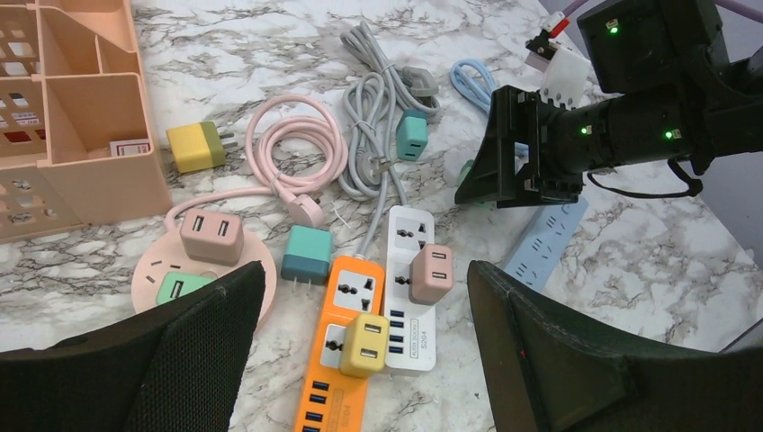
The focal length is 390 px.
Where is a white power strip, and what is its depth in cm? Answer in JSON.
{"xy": [411, 351], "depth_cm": 33.1}
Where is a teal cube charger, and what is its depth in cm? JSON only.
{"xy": [306, 265], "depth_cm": 34.4}
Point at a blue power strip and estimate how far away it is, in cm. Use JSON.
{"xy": [531, 263], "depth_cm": 41.6}
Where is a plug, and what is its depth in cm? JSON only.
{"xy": [210, 229], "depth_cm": 28.6}
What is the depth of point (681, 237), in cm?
55.2
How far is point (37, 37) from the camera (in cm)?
33.6
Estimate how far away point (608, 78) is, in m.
0.28
